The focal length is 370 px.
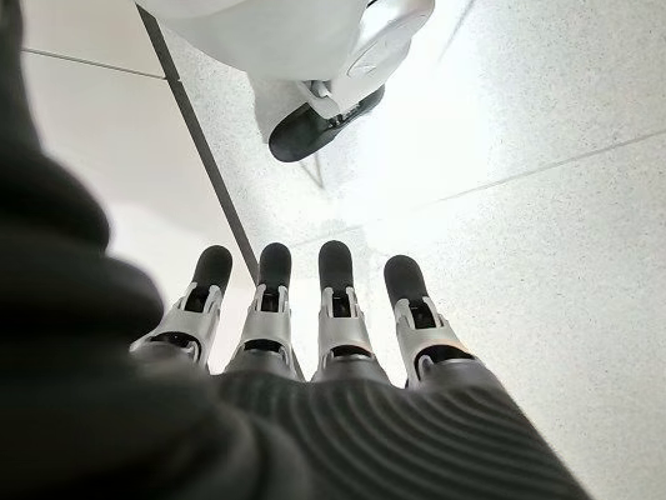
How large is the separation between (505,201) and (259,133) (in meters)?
0.376

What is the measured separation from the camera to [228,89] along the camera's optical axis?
57.2cm

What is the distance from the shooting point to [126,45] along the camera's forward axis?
417 mm

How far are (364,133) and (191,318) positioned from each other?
1.664 ft

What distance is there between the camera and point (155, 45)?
0.490 m

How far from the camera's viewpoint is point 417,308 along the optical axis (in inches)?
4.56

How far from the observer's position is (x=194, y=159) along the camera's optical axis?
51.2 centimetres

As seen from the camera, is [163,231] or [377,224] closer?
[163,231]

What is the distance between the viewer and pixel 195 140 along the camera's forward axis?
54.3 cm

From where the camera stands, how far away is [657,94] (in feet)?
1.694

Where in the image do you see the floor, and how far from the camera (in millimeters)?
(557, 123), 537 millimeters

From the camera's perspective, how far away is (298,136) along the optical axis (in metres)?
0.542

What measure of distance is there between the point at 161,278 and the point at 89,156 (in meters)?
0.131

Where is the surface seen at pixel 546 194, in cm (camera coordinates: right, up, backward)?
(28.7, 7.6, -56.2)

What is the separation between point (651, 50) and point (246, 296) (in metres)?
0.592

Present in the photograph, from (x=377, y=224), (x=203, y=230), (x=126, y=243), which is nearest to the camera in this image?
(x=126, y=243)

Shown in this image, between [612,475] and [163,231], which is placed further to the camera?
[612,475]

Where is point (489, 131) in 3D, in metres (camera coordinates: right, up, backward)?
(0.207, 0.160, -0.548)
